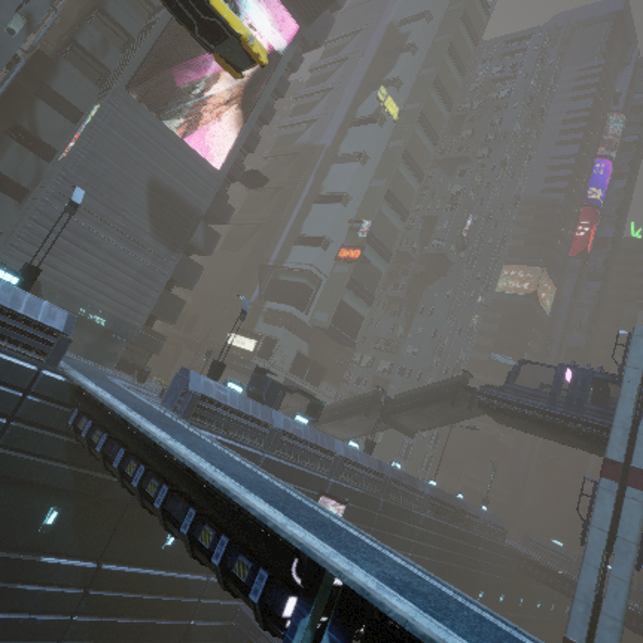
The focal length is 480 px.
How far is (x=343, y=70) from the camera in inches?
2650

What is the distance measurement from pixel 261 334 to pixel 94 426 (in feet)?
121

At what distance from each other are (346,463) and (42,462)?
1819 cm

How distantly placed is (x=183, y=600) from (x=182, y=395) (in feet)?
30.1

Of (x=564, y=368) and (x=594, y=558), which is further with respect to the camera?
(x=564, y=368)

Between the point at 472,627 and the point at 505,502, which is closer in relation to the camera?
the point at 472,627

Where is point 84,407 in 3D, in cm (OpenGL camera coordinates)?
(-847, -295, -1696)

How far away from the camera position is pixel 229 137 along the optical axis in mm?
35124

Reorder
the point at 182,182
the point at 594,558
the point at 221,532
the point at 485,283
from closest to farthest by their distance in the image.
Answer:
1. the point at 221,532
2. the point at 594,558
3. the point at 182,182
4. the point at 485,283

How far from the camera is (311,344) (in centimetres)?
5469

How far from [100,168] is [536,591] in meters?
62.4

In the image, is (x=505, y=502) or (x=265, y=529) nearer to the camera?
(x=265, y=529)

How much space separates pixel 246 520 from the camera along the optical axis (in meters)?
10.5

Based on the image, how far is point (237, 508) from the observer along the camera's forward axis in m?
10.8

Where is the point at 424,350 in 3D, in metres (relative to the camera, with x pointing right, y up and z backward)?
(13.36, -3.35, -64.05)

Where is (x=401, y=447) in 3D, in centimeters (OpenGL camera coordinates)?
(955, -1492, -6124)

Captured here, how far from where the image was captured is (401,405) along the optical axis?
127 ft

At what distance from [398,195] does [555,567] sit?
41690 mm

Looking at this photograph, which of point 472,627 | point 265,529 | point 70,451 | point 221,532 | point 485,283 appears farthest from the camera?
point 485,283

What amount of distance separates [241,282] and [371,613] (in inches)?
2072

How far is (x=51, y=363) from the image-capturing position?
56.5ft

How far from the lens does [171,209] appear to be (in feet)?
101

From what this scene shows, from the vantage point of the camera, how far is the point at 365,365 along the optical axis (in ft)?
226
